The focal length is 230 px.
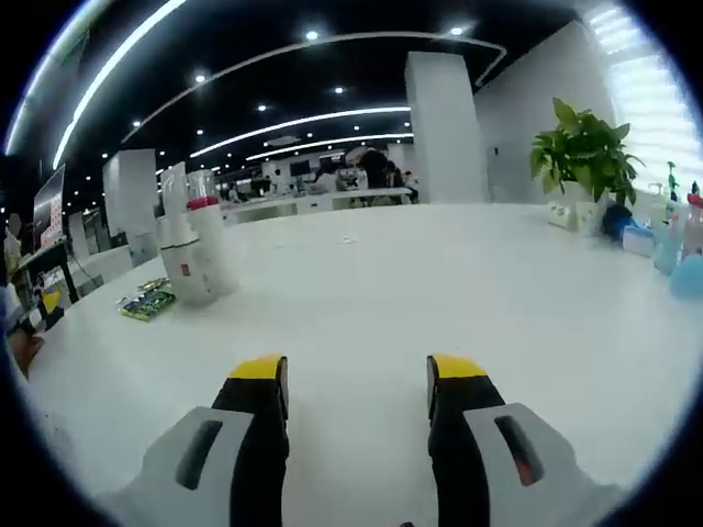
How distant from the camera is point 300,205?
2444 mm

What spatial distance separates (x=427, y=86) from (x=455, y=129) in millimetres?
598

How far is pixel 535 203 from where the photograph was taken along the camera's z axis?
1951 millimetres

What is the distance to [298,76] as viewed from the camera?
255.3cm

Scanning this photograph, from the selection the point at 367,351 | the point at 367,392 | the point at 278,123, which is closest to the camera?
the point at 367,392

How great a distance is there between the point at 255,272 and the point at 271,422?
1.156 feet

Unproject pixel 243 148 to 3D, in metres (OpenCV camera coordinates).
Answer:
(-2.613, -2.560, 4.527)

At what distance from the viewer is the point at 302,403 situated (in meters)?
0.129

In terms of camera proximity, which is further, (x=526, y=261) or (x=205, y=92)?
(x=205, y=92)

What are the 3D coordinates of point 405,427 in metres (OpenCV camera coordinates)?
(0.029, 0.097, 0.106)

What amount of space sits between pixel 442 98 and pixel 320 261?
8.701ft

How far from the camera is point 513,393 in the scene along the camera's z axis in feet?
0.354

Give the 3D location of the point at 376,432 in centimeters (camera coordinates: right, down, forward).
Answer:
(1.2, 9.9, 10.6)

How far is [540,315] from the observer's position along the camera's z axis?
176 mm

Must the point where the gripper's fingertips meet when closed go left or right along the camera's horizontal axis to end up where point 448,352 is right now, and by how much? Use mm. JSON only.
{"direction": "right", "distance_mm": 62}

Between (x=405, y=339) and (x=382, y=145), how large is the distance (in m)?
4.991

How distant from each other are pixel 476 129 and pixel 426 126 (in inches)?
23.63

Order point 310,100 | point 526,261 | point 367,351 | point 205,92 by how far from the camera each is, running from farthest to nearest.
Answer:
point 310,100
point 205,92
point 526,261
point 367,351

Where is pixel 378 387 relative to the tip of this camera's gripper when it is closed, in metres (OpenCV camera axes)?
(0.004, 0.032, 0.012)

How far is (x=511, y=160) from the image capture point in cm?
226.9

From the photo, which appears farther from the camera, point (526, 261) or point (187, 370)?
point (526, 261)

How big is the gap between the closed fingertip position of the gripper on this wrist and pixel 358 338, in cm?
6.9

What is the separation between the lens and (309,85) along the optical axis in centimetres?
287.0

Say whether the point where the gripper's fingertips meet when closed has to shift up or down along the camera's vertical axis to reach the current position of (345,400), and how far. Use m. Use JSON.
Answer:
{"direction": "down", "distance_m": 0.037}

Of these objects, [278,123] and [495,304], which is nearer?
[495,304]

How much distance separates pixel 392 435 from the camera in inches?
4.01

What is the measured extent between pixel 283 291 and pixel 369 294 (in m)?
0.116
